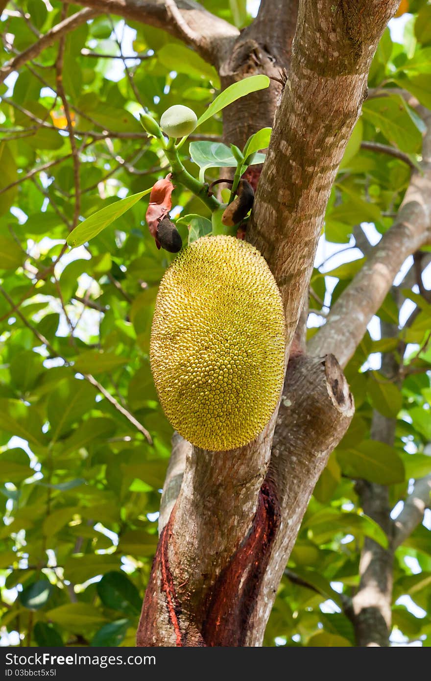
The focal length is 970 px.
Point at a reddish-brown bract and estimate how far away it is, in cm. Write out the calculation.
Location: (159, 205)
Opposite edges: (156, 245), (169, 173)
Apparent size = √((169 - 156)² + (245 - 173)²) = 73 px
Real size ≈ 11.9 cm
Depth = focal length × real size / apparent size = 970 × 11.9 / 73 = 158.1 cm
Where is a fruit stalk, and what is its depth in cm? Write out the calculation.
Location: (188, 178)
Opposite edges: (165, 148), (214, 209)
Apparent size = √((214 - 165)² + (209 - 148)²) = 78 px
Real size ≈ 13.0 cm
Depth = focal length × real size / apparent size = 970 × 13.0 / 78 = 161.7 cm
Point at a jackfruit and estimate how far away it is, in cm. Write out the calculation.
Location: (217, 344)
Opposite edges: (217, 450), (219, 235)
Apparent size = √((219 - 217)² + (450 - 235)²) = 215 px
Real size ≈ 32.6 cm
Depth = focal length × real size / apparent size = 970 × 32.6 / 215 = 147.1 cm
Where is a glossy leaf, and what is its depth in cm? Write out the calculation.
Location: (102, 219)
Opposite edges: (67, 242), (150, 188)
Apparent size = √((150 - 67)² + (242 - 188)²) = 99 px
Real size ≈ 16.2 cm
Depth = focal length × real size / apparent size = 970 × 16.2 / 99 = 158.7 cm
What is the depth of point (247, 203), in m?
1.567
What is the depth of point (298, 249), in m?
1.554
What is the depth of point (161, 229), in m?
1.555
